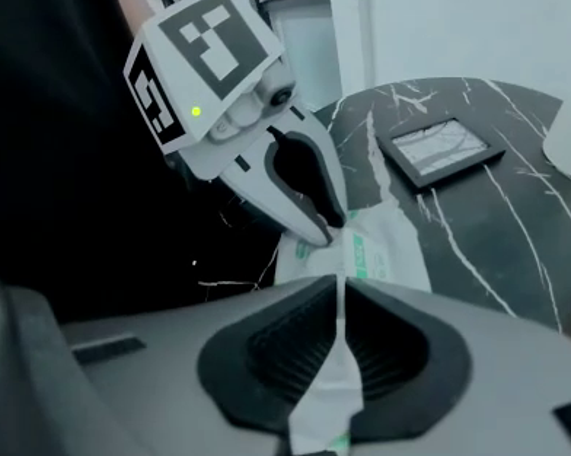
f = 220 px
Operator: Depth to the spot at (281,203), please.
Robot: Around 6.4 inches.
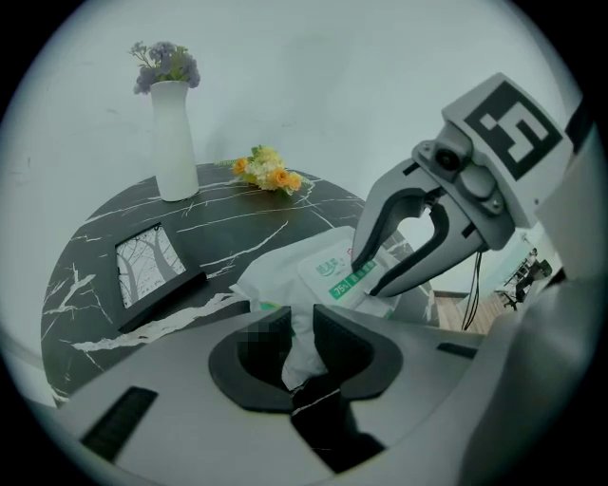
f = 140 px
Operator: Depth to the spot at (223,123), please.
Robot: Around 18.3 inches.
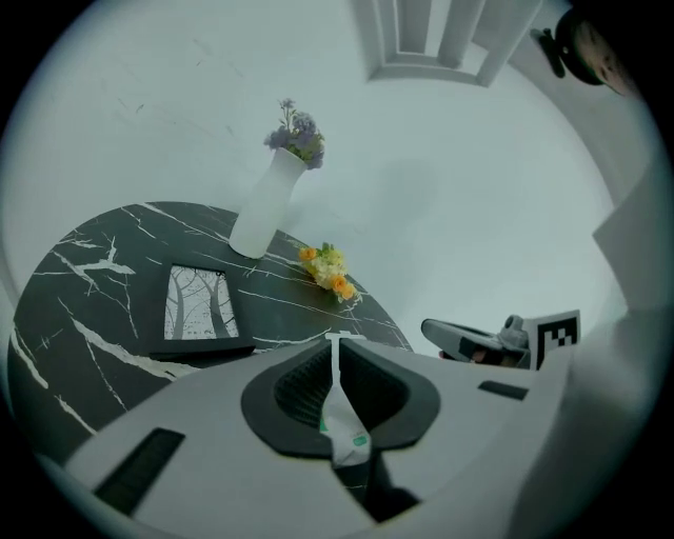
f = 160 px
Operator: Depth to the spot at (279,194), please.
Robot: Around 11.8 inches.
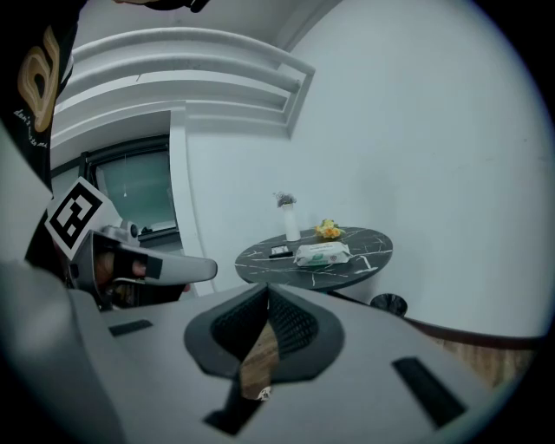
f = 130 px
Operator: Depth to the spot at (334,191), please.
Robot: Around 36.5 inches.
